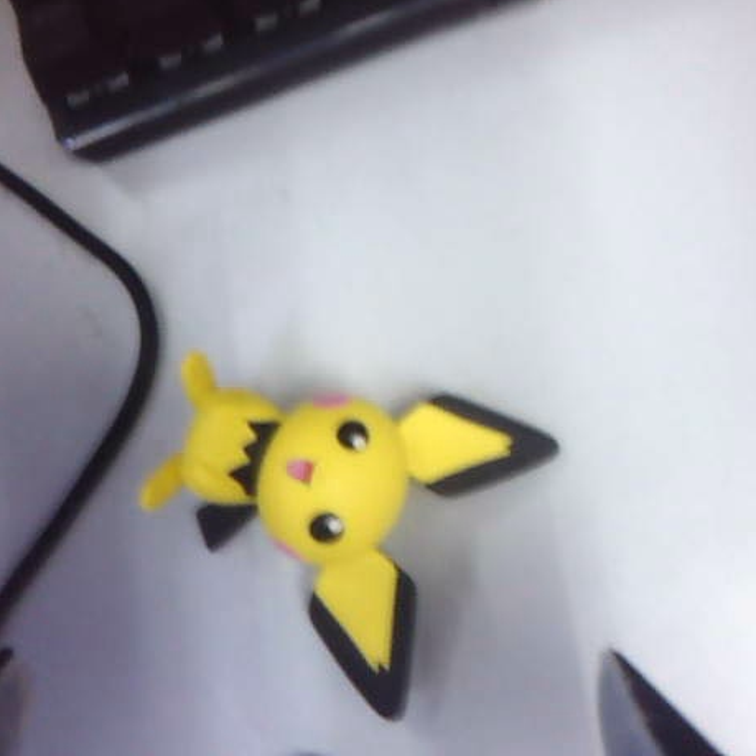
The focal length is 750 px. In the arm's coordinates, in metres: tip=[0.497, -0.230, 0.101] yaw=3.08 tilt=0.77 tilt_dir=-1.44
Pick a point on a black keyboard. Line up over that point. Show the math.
Black keyboard: at (140, 51)
Spot straight below the gripper: (375, 627)
Error right in the image ≈ -0.053 m
Error up in the image ≈ 0.119 m
Image right, in the arm's axes = (cos(yaw), sin(yaw)) = (cos(3.08), sin(3.08)) = (-0.998, 0.062)
Image up, in the arm's axes = (-sin(yaw), cos(yaw)) = (-0.062, -0.998)
Move = error right × image right + error up × image up = -0.053 × (-0.998, 0.062) + 0.119 × (-0.062, -0.998) = (0.046, -0.122) m
Goal = tip + move = (0.497, -0.230) + (0.046, -0.122) = (0.543, -0.352) m
Length of the move = √(0.046² + (-0.122)²) = 0.130 m
Lined up already (within 0.02 m)? 0.130 ≥ 0.02, so no
